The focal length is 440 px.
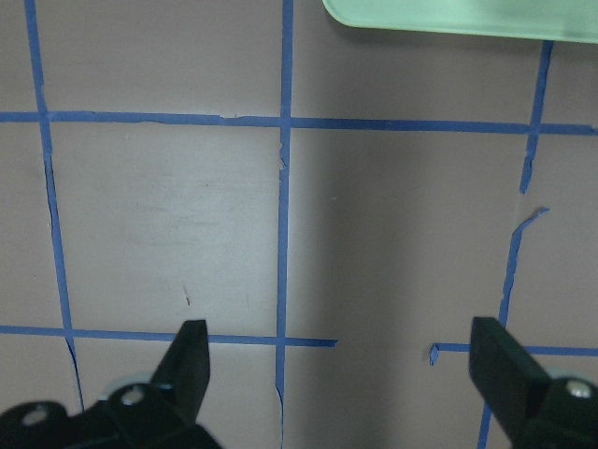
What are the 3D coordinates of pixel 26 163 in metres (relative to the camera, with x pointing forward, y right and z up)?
(0.438, -0.282, 0.060)

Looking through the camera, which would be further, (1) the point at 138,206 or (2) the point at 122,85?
(1) the point at 138,206

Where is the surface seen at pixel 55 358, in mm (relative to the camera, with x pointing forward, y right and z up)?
(501, -288, -156)

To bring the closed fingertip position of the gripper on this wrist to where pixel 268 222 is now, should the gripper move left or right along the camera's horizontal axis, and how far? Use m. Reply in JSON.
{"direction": "left", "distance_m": 0.051}

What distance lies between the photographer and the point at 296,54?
1.336 ft

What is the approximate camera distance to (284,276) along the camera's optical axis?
1.526 feet

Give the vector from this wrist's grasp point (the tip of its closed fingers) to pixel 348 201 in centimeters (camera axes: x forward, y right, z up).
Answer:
(28.3, 3.1, 6.0)

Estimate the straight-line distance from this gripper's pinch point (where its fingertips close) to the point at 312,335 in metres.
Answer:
0.336

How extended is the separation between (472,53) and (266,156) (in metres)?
0.214

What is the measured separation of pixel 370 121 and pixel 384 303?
19.3 cm

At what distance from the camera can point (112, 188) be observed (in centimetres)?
44.1

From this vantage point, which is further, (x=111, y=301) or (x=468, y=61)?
(x=111, y=301)

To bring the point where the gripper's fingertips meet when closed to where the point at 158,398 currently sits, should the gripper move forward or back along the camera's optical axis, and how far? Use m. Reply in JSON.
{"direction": "back", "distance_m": 0.059}

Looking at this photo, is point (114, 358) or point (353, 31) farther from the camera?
point (114, 358)

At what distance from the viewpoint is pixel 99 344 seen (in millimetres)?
493

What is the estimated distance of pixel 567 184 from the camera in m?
0.432

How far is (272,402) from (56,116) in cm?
38.3

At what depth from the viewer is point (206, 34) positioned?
404 millimetres

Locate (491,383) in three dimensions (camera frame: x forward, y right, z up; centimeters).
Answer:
(12.7, 5.4, -4.7)

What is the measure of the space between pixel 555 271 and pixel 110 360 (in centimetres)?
49.7

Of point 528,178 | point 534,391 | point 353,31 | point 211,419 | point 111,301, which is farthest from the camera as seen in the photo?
point 211,419

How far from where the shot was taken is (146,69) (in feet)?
1.354

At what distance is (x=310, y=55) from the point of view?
0.407m

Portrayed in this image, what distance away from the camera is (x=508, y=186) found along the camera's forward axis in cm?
43.4

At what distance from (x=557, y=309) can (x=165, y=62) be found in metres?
0.473

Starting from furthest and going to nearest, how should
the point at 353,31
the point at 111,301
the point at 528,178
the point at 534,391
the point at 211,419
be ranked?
the point at 211,419 > the point at 111,301 > the point at 528,178 > the point at 353,31 > the point at 534,391

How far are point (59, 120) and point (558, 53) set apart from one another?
0.477 metres
